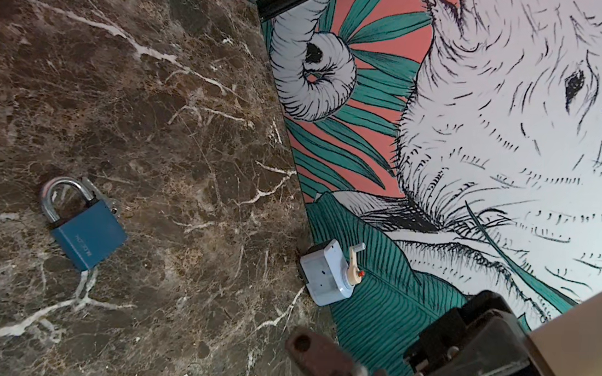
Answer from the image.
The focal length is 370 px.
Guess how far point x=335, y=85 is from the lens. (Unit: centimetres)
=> 71 centimetres
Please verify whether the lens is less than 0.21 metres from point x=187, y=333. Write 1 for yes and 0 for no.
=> 0
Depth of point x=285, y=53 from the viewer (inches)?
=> 30 inches
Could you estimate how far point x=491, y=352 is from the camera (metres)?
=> 0.14 metres
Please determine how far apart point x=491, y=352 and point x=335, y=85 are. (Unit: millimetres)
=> 625 millimetres
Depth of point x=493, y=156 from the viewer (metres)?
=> 0.58 metres
